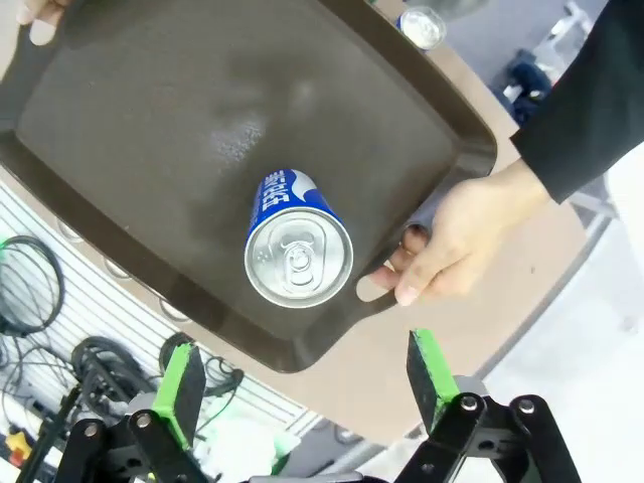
[request] Checking: how far is the surface at x=259, y=424 from my camera right now in centimeters? Format: JSON
[reply] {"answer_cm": 79.1}
[request] Which sits in front relative to the camera, the surface at x=193, y=171 or the surface at x=624, y=259? Format: JSON
[reply] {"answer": "surface at x=193, y=171"}
[request] Let me know whether the surface at x=224, y=275 is farther from the camera than 20 cm. Format: JSON
[reply] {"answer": true}
[request] what is distance of the surface at x=580, y=228 to the camera
I need it in centimeters. Format: JSON
[reply] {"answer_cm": 58.5}
